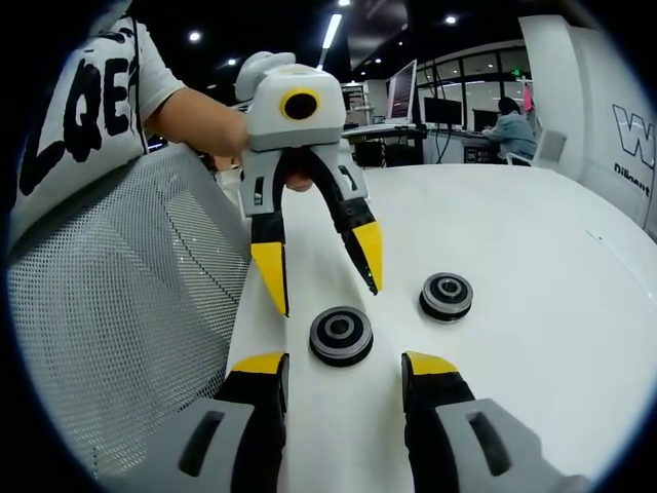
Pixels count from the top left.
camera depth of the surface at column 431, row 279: 6.6 inches
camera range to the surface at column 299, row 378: 5.1 inches
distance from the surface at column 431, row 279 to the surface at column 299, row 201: 12.4 inches
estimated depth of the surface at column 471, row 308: 6.1 inches
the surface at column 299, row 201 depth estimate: 16.3 inches
